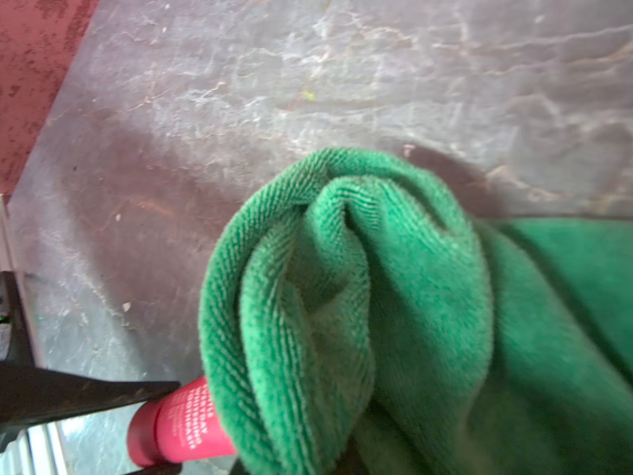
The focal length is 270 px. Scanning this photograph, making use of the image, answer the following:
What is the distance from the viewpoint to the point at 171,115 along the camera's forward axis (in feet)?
0.72

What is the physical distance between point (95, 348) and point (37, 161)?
0.35 m

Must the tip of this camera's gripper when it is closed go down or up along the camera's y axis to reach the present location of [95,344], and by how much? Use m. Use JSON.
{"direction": "down", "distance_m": 0.033}

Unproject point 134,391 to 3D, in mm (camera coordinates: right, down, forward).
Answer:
(-84, 66, 118)

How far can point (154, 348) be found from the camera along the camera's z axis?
0.571ft

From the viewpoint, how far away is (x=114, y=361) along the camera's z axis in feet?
0.63

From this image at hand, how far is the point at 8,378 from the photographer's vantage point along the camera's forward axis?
9.2 cm

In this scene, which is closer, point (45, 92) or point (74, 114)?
point (74, 114)

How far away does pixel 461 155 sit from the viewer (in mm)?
110

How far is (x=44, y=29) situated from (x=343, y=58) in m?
0.56

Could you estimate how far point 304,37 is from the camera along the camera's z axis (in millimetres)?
164

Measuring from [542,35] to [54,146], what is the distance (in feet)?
1.71

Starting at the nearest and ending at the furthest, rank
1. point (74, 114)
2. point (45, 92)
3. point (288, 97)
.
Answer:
1. point (288, 97)
2. point (74, 114)
3. point (45, 92)

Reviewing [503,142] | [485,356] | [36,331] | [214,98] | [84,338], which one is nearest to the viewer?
[485,356]

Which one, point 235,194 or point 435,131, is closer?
point 435,131

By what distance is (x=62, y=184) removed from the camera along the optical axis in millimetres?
309

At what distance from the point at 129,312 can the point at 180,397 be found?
11.0cm

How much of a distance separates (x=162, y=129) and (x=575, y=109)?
26.1 centimetres

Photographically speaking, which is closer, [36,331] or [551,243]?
[551,243]

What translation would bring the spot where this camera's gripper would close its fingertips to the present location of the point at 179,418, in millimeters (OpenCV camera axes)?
(-54, 24, 17)

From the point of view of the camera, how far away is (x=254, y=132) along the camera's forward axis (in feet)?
0.55

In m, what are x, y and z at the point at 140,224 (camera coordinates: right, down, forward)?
(-0.145, -0.010, 0.210)

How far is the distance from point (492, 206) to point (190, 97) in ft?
0.73

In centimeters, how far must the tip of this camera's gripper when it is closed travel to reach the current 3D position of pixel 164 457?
7.8

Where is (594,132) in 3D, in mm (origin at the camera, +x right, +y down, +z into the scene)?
(92, -33, 93)

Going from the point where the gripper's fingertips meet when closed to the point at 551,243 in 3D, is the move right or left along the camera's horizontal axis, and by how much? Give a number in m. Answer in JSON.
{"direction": "right", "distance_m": 0.078}

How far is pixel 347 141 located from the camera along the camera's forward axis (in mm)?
136
